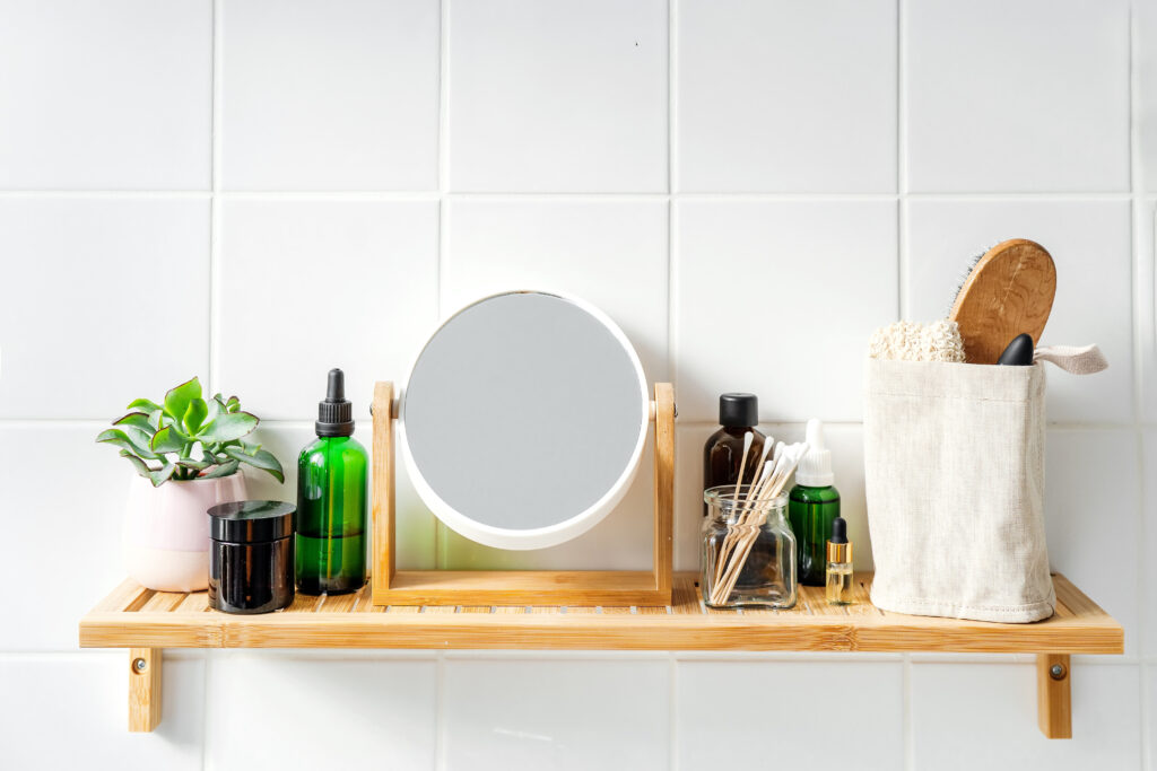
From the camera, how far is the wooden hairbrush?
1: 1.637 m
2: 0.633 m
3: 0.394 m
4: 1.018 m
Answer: 2
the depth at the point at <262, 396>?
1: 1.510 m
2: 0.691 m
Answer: 2
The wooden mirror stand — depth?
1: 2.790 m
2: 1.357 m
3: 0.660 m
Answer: 3
